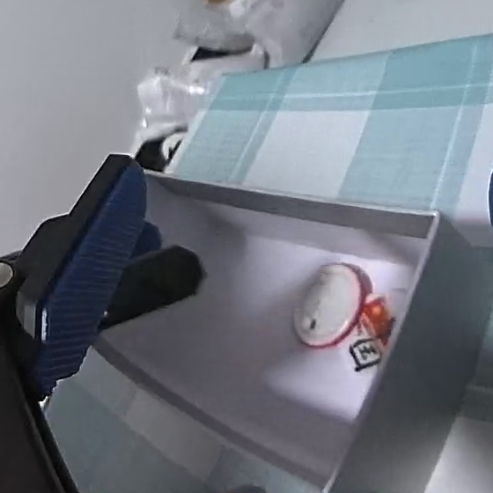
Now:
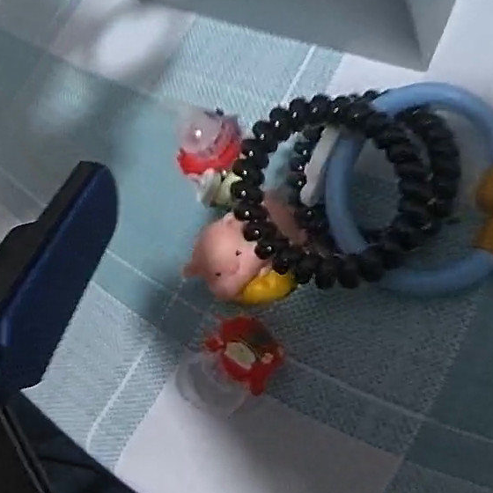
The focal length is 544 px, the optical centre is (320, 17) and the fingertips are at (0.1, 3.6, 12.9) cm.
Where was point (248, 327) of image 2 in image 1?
out of view
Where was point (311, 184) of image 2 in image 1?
out of view
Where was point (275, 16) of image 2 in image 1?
[287, 457]
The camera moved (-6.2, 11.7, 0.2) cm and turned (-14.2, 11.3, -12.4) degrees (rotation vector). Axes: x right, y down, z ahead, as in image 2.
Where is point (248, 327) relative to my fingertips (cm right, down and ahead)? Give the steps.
Match in image 1: out of view, so can't triangulate
Depth by eye ≈ 12.8 cm
Right of the camera ≈ -1.9 cm
Down from the camera ≈ 8.3 cm
From the fingertips = (right, down, depth) − fingertips = (-1.9, 8.3, 12.8) − (0.1, 3.6, 12.9) = (-2.0, 4.7, -0.1) cm
Would the fingertips close on that exact spot? no
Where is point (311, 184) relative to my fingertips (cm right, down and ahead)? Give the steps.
Match in image 1: out of view, so can't triangulate
Depth by eye ≈ 13.9 cm
Right of the camera = (x − centre x) × depth ÷ focal length = (311 − 320) × 13.9 ÷ 544 = -0.2 cm
Down from the camera = (y − centre y) × depth ÷ focal length = (184 − 17) × 13.9 ÷ 544 = 4.3 cm
From the fingertips = (right, down, depth) − fingertips = (-0.2, 4.3, 13.9) − (0.1, 3.6, 12.9) = (-0.3, 0.7, 1.0) cm
Would the fingertips close on that exact spot? maybe
